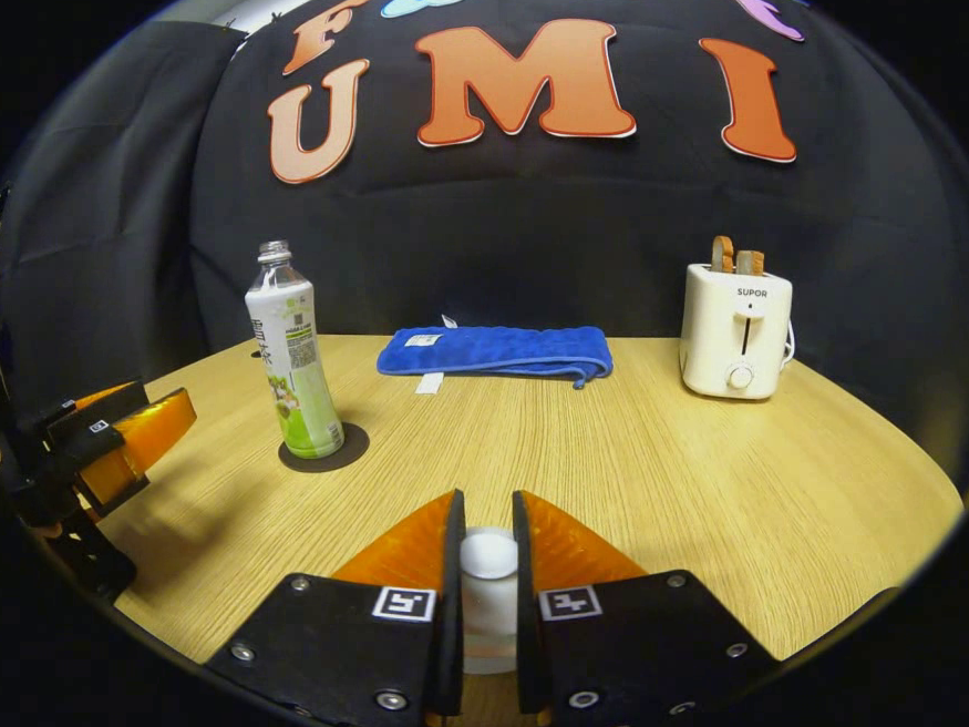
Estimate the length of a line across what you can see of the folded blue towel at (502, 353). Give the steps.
True span ~ 35.1 cm
Opposite edges: (385, 347), (611, 359)
Span in pixels = sqrt((611 - 385)**2 + (359 - 347)**2) = 226 px
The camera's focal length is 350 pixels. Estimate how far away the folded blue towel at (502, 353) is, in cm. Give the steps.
Distance from the camera = focal length * true span / span in pixels = 350 * 35.1 / 226 = 54.4 cm
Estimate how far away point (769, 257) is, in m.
0.468
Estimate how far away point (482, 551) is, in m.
0.103
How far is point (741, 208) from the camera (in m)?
0.450
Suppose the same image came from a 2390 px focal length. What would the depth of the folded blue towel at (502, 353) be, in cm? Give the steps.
Distance from the camera = focal length * true span / span in pixels = 2390 * 35.1 / 226 = 371.2 cm
